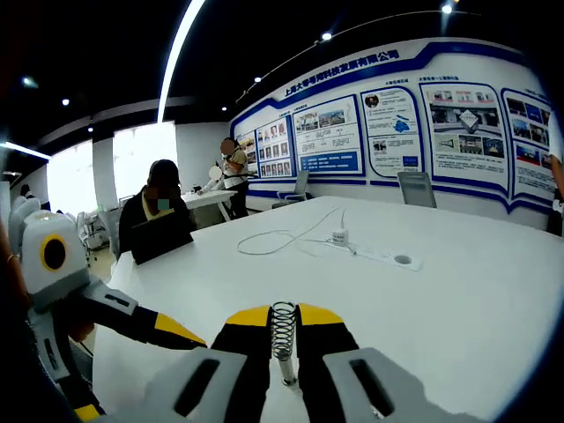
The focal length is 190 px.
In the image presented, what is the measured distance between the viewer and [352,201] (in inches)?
39.04

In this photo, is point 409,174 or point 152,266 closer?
point 152,266

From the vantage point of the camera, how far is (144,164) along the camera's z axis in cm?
321.3

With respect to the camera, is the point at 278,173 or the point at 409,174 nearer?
the point at 409,174

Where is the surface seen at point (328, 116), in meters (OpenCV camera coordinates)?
(0.590, -1.392, 2.230)

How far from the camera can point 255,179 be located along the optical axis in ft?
13.342

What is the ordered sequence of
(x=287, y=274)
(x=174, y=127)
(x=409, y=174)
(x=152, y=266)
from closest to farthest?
(x=287, y=274) < (x=152, y=266) < (x=409, y=174) < (x=174, y=127)

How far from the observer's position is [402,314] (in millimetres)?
203

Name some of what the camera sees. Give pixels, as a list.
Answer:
- silver coil spring (283, 331)

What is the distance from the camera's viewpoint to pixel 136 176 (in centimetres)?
312.7

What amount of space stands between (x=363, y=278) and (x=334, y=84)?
2593 mm

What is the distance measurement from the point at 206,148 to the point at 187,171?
772mm

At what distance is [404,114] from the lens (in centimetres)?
146.0

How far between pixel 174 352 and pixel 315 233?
481 mm

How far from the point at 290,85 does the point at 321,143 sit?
4.100 ft

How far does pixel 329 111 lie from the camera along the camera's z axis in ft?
7.189

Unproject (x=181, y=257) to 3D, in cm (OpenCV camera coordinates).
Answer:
(-30.1, 11.5, 46.9)

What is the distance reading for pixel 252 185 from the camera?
13.925ft
